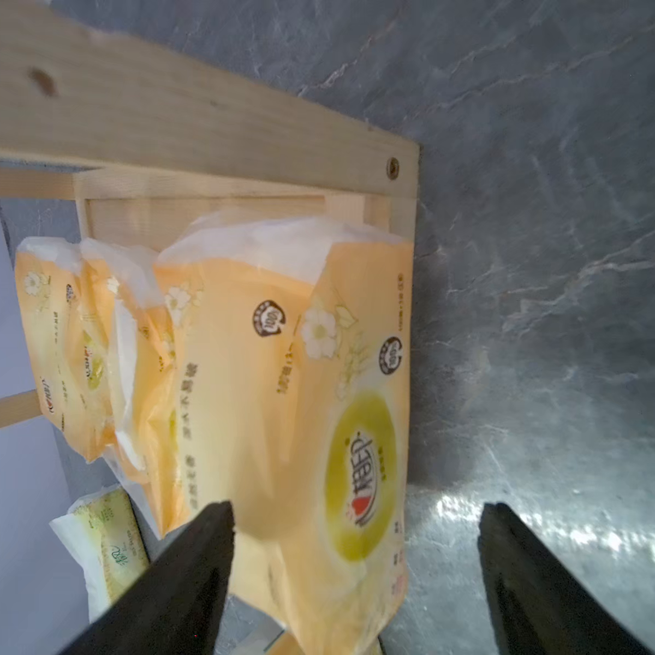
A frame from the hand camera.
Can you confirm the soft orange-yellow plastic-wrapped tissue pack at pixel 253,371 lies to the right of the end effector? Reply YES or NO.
NO

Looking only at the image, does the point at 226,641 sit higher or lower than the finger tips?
Lower

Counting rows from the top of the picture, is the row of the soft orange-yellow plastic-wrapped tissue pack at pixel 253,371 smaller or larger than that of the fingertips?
Smaller

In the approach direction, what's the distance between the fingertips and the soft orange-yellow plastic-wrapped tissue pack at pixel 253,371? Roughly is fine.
Approximately 0.02 m

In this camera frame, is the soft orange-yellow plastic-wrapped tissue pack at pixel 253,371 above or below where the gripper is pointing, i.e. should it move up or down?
Up

